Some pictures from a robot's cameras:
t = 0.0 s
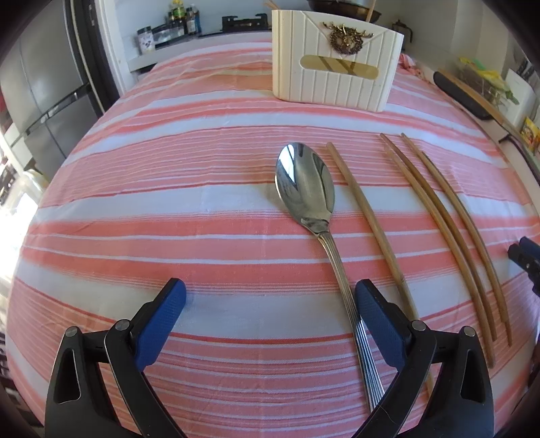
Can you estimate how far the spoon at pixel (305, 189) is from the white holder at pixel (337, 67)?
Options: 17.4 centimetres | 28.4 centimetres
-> 17.4 centimetres
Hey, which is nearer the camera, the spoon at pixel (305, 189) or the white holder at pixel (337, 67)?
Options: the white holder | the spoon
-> the spoon
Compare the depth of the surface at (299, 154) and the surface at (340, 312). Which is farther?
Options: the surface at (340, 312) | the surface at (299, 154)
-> the surface at (299, 154)
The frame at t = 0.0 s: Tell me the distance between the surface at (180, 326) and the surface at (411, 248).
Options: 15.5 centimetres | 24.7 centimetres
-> 15.5 centimetres
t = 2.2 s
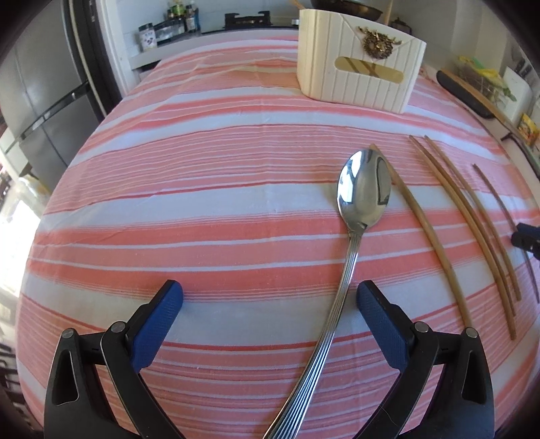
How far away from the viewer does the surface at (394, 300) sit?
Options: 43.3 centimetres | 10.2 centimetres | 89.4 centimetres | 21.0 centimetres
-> 10.2 centimetres
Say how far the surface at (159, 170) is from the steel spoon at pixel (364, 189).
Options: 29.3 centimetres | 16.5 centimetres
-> 16.5 centimetres
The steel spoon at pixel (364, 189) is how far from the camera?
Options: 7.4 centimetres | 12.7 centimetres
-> 12.7 centimetres
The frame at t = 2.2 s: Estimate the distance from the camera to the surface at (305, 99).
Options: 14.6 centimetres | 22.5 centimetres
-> 22.5 centimetres
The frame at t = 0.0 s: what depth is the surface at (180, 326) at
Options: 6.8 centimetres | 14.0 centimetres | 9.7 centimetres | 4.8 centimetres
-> 9.7 centimetres
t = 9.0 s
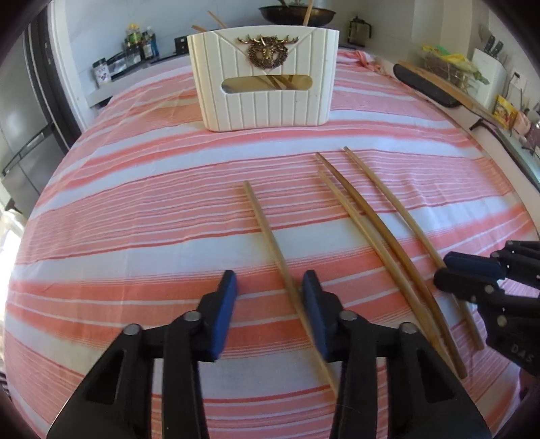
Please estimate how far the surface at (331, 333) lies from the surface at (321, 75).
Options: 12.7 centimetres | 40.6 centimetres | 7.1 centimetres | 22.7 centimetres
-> 22.7 centimetres
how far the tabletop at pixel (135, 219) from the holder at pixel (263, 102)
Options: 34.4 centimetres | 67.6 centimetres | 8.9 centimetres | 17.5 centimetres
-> 17.5 centimetres
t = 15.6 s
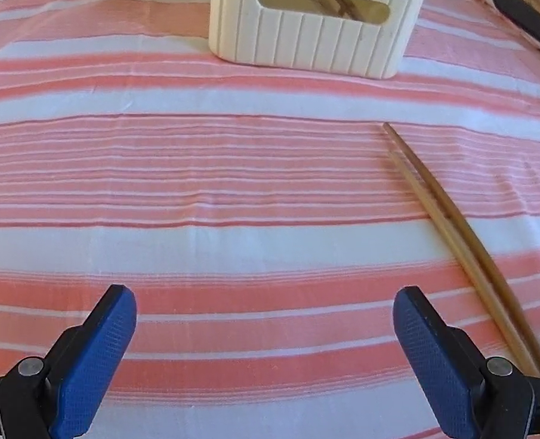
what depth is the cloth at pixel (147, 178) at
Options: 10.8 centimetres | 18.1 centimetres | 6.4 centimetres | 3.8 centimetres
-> 18.1 centimetres
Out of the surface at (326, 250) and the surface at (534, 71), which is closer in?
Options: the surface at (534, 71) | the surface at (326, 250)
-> the surface at (326, 250)
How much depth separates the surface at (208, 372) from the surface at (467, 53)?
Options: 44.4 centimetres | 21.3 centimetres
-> 21.3 centimetres
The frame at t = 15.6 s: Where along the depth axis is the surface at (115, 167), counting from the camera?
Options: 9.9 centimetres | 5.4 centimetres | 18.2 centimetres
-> 18.2 centimetres
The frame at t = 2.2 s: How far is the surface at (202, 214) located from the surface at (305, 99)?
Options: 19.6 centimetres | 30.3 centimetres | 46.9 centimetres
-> 19.6 centimetres
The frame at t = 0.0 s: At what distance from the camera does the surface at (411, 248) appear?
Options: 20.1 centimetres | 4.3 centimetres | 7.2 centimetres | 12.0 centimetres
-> 12.0 centimetres
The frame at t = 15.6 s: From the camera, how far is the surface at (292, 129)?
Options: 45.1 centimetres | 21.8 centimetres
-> 21.8 centimetres
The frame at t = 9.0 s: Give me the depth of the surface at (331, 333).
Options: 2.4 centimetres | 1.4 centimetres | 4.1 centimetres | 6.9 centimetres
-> 6.9 centimetres
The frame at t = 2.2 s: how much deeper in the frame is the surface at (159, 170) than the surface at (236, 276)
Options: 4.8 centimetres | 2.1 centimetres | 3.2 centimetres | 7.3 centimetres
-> 4.8 centimetres
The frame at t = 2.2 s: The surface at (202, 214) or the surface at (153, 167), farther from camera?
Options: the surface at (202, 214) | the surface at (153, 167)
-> the surface at (153, 167)
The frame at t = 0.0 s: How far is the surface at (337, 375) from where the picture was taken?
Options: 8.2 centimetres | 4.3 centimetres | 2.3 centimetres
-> 8.2 centimetres
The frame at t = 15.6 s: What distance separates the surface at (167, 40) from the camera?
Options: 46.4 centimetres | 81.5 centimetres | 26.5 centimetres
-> 26.5 centimetres
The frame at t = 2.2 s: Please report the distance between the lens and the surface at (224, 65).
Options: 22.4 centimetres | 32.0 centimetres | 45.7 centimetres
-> 32.0 centimetres
